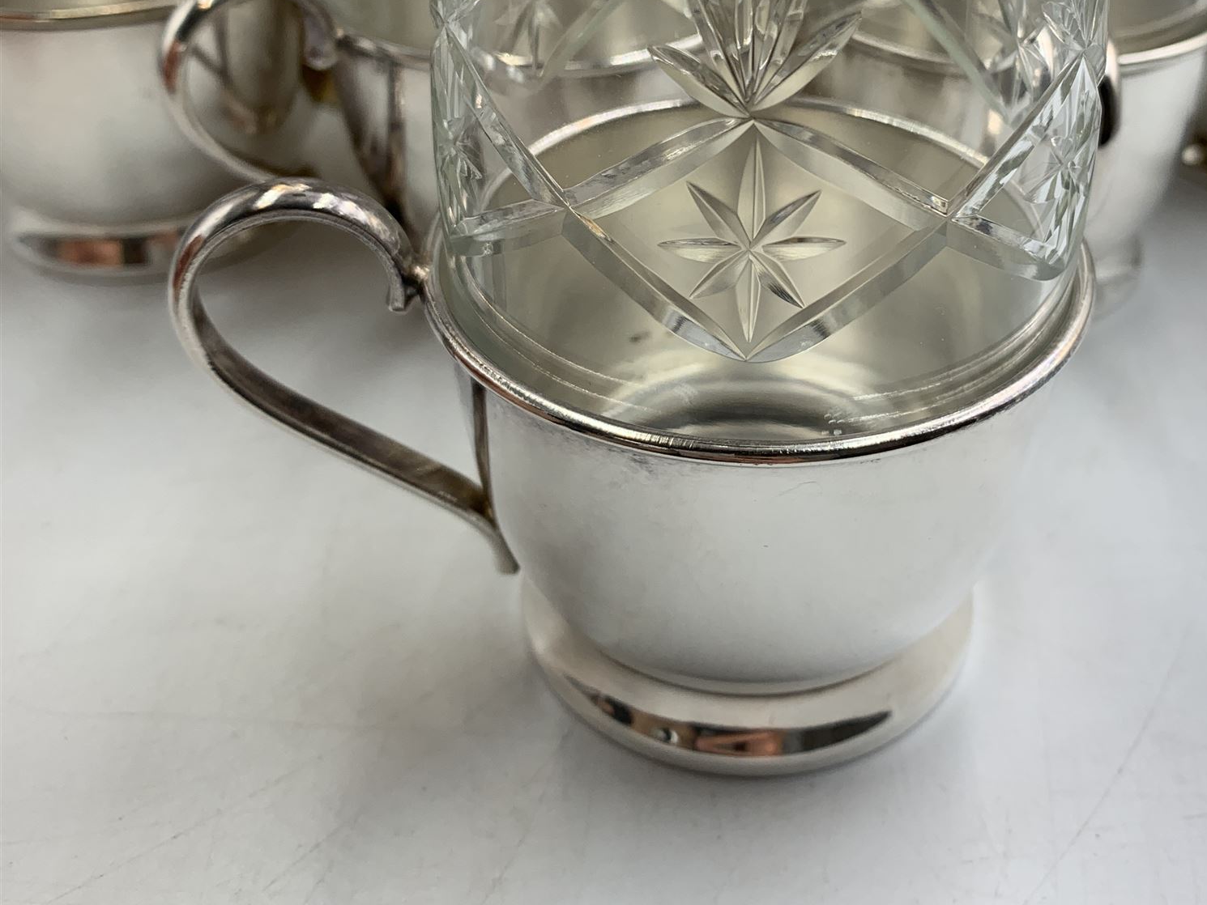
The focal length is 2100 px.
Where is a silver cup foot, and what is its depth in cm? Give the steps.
Location: (744, 715)
Opposite edges: (556, 695), (930, 711)
Span in pixels = sqrt((930 - 556)^2 + (711 - 695)^2) = 374 px
Real span ≈ 4.0 cm
Distance = focal length * real span / span in pixels = 2100 * 4.0 / 374 = 22.5 cm
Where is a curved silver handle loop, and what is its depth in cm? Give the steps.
Location: (280, 394)
Opposite edges: (219, 204), (502, 569)
Span in pixels = sqrt((502 - 219)^2 + (569 - 204)^2) = 462 px
Real span ≈ 4.7 cm
Distance = focal length * real span / span in pixels = 2100 * 4.7 / 462 = 21.4 cm
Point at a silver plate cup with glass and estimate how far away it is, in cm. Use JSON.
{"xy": [741, 188], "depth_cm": 20.7}
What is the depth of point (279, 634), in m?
0.24
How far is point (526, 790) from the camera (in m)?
0.22
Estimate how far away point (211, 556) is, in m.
0.26
